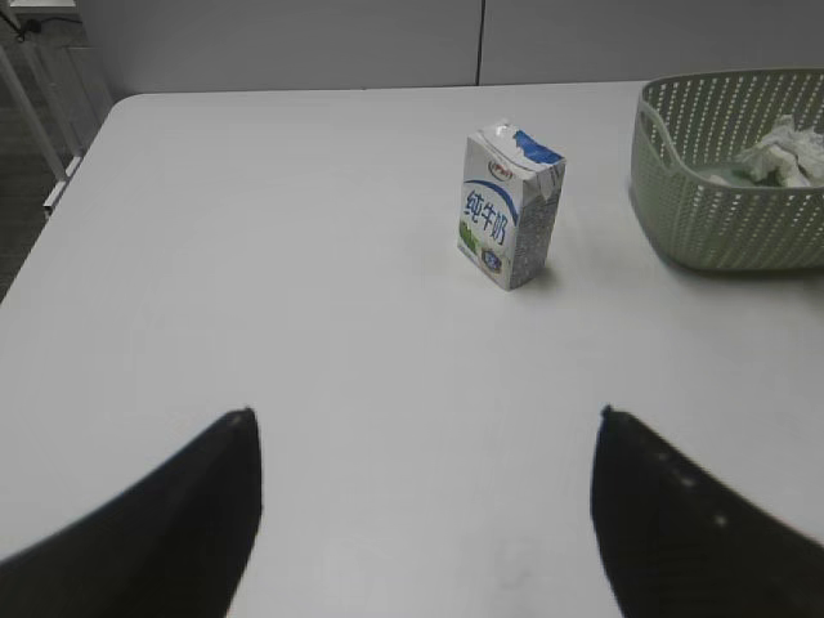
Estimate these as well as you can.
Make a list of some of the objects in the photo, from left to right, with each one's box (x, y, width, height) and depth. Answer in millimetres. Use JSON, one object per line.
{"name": "white milk carton", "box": [458, 120, 107, 170], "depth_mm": 432}
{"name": "green plastic basket", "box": [632, 70, 192, 200], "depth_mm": 557}
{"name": "white crumpled tissue", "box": [735, 115, 89, 73], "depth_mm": 534}

